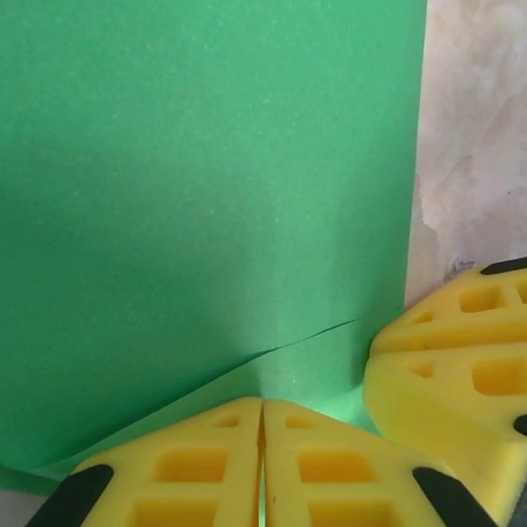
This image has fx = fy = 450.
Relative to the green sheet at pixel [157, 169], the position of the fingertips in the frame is lower.
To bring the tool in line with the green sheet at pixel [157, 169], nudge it left.
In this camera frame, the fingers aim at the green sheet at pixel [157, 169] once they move up.
